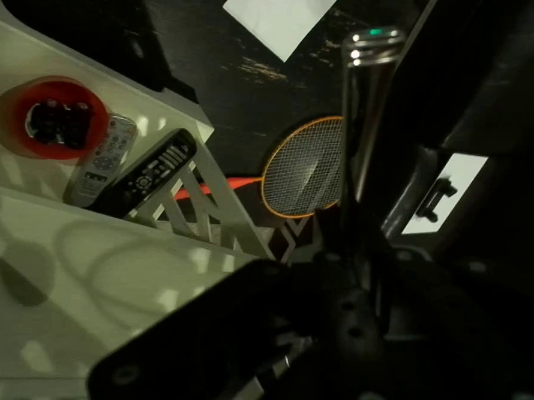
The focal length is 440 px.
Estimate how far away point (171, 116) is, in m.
0.704
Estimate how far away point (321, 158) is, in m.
1.045
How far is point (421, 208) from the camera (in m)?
1.328
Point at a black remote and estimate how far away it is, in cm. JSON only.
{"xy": [122, 197], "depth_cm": 73.2}
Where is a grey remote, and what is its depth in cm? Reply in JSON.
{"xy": [101, 164], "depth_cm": 68.3}
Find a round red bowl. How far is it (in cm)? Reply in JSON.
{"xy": [61, 90], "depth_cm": 57.1}
